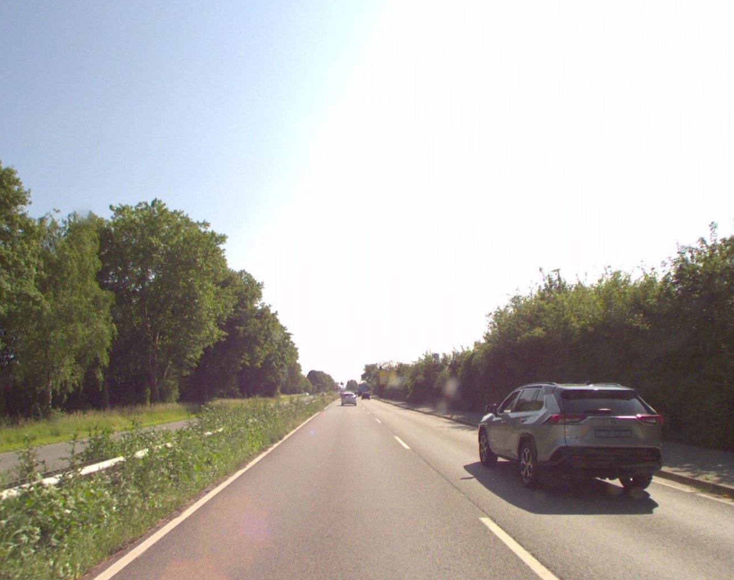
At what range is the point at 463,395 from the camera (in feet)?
128

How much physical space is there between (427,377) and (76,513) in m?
51.7

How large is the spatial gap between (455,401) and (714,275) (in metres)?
28.2

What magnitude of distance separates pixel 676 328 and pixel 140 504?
47.4 feet

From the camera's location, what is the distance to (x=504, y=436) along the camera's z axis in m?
9.55

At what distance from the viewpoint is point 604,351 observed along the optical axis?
18561mm

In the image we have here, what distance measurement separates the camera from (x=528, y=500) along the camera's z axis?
728 cm

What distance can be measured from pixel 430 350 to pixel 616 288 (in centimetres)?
3748

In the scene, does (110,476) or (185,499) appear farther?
(185,499)

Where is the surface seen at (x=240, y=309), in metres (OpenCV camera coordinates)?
(-13.38, 2.07, 56.98)

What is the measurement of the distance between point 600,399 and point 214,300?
131ft

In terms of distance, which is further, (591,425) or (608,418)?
(591,425)

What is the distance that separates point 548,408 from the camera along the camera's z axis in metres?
8.07

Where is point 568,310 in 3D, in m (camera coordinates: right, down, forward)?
(6.93, 0.79, 19.51)

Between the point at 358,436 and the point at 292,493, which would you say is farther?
the point at 358,436

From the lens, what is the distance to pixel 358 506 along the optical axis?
22.4 feet

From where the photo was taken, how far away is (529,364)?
84.4 ft

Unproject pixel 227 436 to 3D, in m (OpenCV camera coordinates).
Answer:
(-3.03, 3.12, 11.29)

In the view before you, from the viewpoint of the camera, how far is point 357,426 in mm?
23061

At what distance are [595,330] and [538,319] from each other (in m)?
5.54

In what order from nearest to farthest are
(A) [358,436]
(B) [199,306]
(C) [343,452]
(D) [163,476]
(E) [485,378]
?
1. (D) [163,476]
2. (C) [343,452]
3. (A) [358,436]
4. (E) [485,378]
5. (B) [199,306]

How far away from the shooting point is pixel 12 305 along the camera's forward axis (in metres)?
22.0

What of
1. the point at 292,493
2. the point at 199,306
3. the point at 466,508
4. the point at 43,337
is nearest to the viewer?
the point at 466,508
